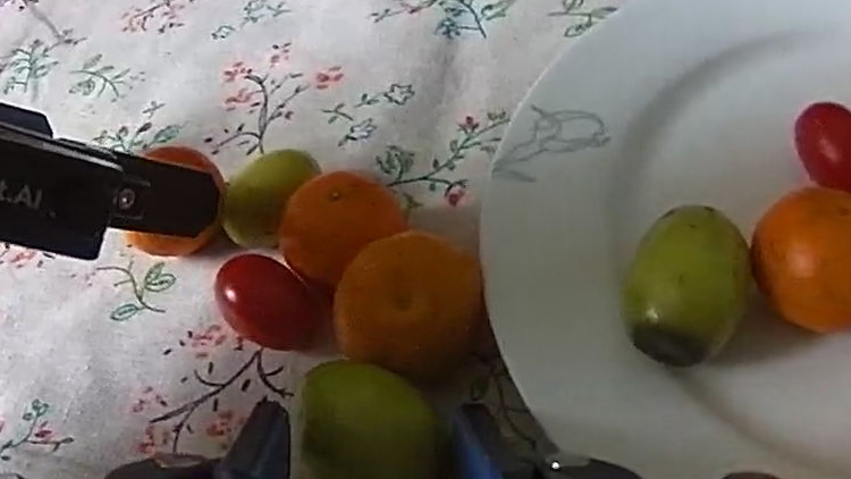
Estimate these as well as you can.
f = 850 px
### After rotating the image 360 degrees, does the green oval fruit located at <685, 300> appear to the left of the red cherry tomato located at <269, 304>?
no

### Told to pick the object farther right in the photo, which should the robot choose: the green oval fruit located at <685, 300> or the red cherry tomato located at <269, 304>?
the green oval fruit

